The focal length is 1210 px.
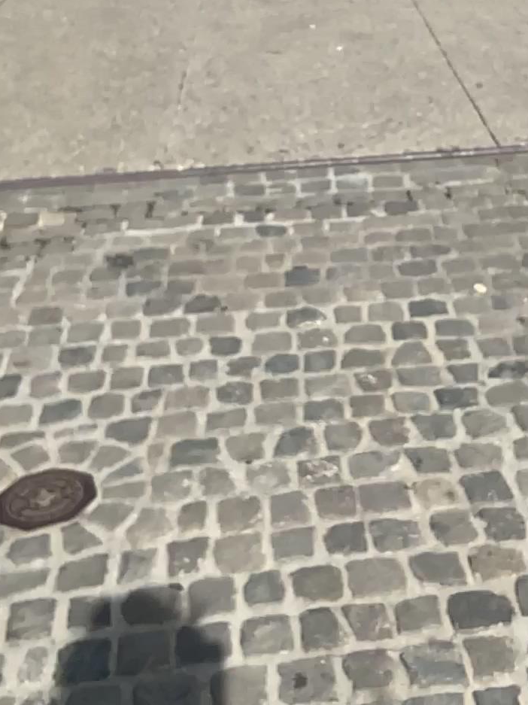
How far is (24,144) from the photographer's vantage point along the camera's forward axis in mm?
4252

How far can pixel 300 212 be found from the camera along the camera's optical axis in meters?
3.52

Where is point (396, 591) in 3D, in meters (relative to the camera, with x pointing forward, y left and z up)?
(2.13, -0.23, -0.41)

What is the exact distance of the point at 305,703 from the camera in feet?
6.39

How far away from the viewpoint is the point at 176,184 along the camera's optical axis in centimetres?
378

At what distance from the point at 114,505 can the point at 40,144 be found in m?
2.15

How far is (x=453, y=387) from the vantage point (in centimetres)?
265

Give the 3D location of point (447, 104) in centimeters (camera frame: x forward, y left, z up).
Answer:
(430, -66, 89)

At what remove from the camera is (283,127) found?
14.0 ft

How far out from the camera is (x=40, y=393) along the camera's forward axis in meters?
2.79

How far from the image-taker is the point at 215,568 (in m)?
2.23

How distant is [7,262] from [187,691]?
1.68 m

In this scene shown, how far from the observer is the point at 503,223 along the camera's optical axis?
3.35 meters

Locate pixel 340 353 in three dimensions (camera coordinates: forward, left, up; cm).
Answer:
(282, -18, 0)
